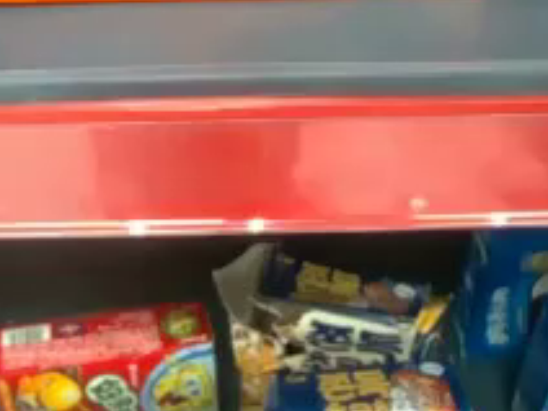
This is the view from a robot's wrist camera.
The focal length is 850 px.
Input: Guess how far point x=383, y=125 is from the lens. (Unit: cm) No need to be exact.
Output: The camera is 26cm from point x=383, y=125.
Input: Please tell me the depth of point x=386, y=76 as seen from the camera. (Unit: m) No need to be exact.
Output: Maybe 0.26m.
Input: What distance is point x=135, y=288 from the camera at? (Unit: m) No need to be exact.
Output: 0.55m.
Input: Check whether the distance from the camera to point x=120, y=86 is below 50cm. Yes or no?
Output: Yes
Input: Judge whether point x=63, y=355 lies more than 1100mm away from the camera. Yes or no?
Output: No
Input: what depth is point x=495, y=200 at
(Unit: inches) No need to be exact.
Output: Somewhere near 11in.
